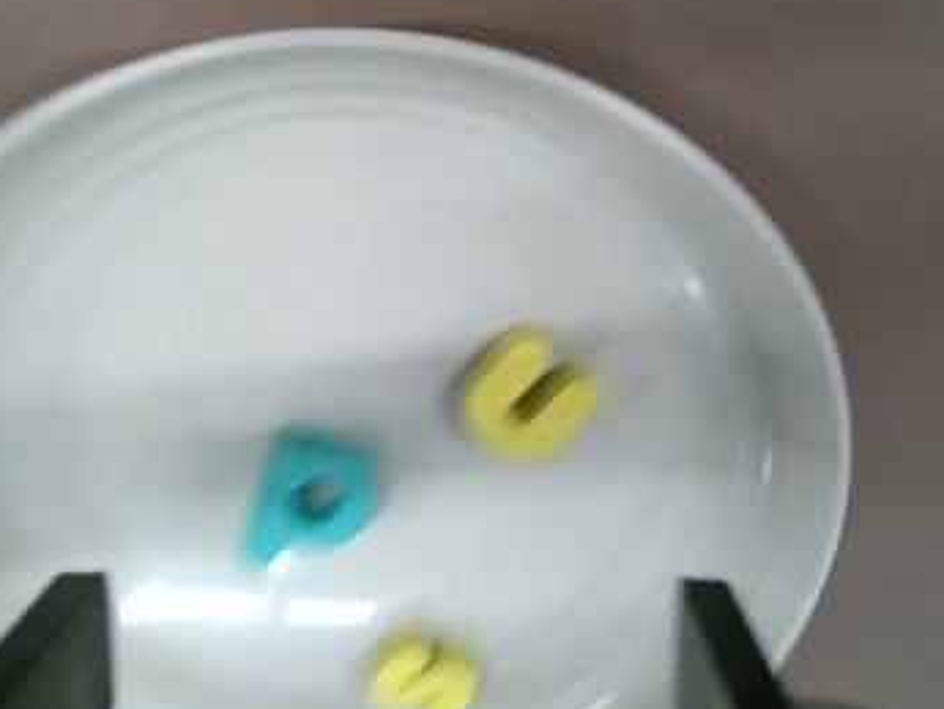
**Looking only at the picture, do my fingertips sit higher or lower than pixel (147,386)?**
The fingertips are lower in the picture.

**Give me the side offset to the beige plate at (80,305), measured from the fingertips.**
66 millimetres to the left, more or less.

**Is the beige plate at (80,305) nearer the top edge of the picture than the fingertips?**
Yes.

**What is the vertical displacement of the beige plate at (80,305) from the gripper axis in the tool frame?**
Shift 39 millimetres up to line up.

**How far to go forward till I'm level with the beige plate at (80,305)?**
Around 49 millimetres to go.

